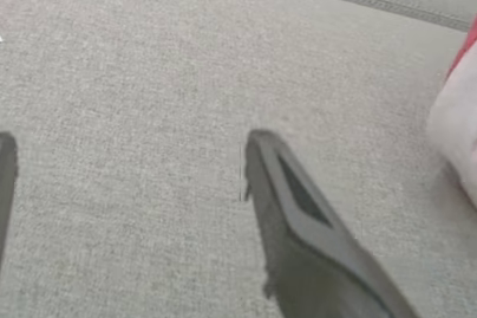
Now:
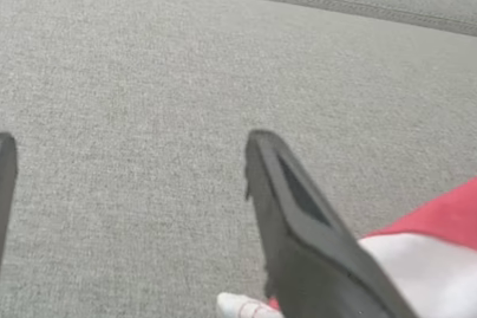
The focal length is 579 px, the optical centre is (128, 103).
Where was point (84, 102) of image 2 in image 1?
[156, 76]
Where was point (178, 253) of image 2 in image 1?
[248, 230]
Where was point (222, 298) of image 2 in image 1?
hidden
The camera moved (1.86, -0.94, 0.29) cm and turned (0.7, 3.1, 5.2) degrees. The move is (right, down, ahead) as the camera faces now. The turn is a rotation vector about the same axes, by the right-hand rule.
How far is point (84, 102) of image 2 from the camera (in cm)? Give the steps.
Match in image 1: (156, 76)
Lens distortion: small
With the camera's turn undone = (156, 76) rotated by (-0.7, -3.1, -5.2) degrees = (122, 82)
Shift in x = 122 - 84 = 38 px
Pixels from centre = 122 - 128 = -6 px
Depth = (focal length · move right - pixels from centre · move ahead) / shift = (579 · 1.86 - (-6) · 0.29) / 38 = (1076.94 - (-1.74)) / 38 = 1078.68 / 38 = 28.4 cm
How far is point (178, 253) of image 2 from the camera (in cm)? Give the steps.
Match in image 1: (248, 230)
Lens distortion: small
With the camera's turn undone = (248, 230) rotated by (-0.7, -3.1, -5.2) degrees = (227, 226)
Shift in x = 227 - 178 = 49 px
Pixels from centre = 227 - 128 = 99 px
Depth = (focal length · move right - pixels from centre · move ahead) / shift = (579 · 1.86 - 99 · 0.29) / 49 = (1076.94 - 28.71) / 49 = 1048.23 / 49 = 21.4 cm
